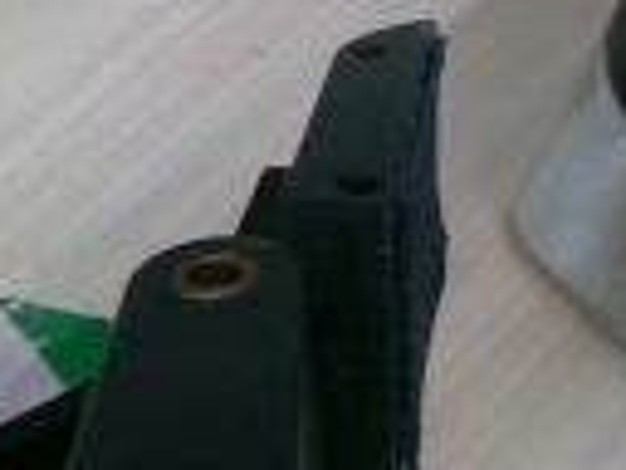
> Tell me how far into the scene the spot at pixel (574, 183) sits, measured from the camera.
21.3 cm
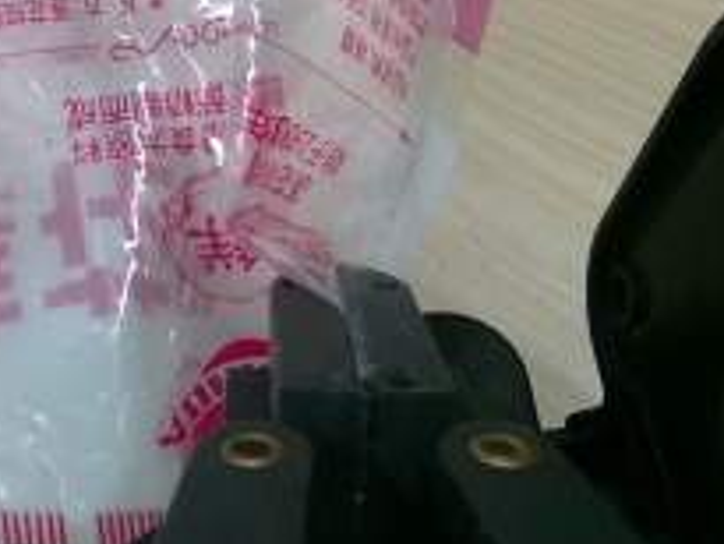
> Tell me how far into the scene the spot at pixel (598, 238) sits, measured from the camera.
13.6 cm
